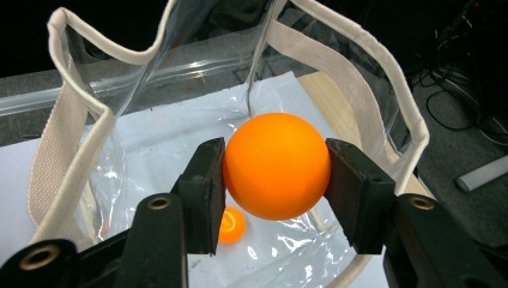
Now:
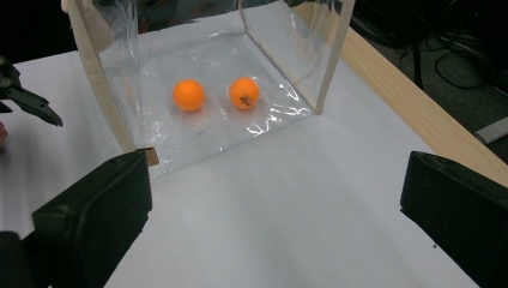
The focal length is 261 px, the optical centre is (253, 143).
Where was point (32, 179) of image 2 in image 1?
out of view
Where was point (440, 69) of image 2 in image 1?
[430, 106]
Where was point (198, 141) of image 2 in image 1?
[191, 276]
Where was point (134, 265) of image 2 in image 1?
out of view
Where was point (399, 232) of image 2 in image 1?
out of view
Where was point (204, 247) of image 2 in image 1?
out of view
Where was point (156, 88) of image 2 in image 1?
[144, 194]
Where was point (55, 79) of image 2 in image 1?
[22, 178]
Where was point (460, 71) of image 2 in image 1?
[449, 110]
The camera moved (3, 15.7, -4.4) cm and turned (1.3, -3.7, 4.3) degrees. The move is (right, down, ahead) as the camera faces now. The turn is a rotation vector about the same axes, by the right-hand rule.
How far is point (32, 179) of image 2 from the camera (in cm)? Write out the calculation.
Same point in image 1: out of view, so can't triangulate
Depth ~ 28.6 cm
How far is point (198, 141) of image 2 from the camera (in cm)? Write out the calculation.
Same point in image 1: (191, 276)
Lens distortion: small
With the camera's turn undone = (191, 276) rotated by (-1.3, 3.7, -4.3) degrees = (218, 286)
Shift in y = 286 - 141 = 145 px
Pixels from centre = 286 - 143 = 143 px
Depth = (focal length * move down - pixels from centre * move ahead) / shift = (261 * 15.7 - 143 * (-4.4)) / 145 = (4097.7 - (-629.2)) / 145 = 4726.9 / 145 = 32.6 cm
